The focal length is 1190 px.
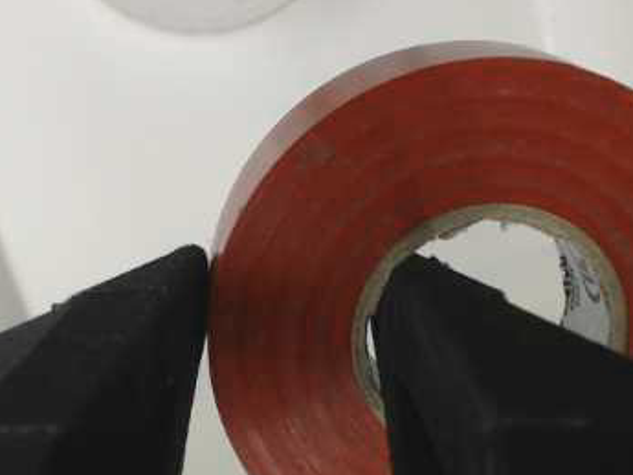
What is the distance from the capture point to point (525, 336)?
0.11 meters

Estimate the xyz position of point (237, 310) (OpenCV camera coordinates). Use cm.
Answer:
(-1.0, 0.9, 14.4)

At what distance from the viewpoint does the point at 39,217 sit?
31.2 centimetres

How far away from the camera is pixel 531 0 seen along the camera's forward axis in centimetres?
32.4

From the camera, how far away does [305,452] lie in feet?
0.49

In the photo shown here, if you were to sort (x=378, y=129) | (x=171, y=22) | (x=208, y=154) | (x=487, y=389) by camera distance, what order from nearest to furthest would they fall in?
1. (x=487, y=389)
2. (x=378, y=129)
3. (x=171, y=22)
4. (x=208, y=154)

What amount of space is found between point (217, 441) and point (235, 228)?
179 millimetres

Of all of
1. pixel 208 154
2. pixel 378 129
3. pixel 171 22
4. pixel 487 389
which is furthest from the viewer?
pixel 208 154

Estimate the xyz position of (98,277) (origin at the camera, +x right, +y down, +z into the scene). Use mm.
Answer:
(-58, 11, 318)

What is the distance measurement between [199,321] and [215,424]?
167 mm

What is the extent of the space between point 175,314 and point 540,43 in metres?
0.21

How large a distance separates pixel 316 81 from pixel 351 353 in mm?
180

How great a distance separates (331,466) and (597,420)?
2.52 inches

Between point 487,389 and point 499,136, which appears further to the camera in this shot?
point 499,136

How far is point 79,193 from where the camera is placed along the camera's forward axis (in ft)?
1.03

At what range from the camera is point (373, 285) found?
5.70 inches

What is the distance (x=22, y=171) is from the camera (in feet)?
1.02

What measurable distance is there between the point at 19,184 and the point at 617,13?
16.0cm

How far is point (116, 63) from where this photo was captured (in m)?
0.31

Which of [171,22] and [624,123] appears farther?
[171,22]

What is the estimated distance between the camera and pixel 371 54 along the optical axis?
1.051 ft

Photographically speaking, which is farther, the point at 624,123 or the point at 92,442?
the point at 624,123

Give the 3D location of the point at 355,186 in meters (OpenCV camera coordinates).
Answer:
(0.005, -0.006, 0.142)
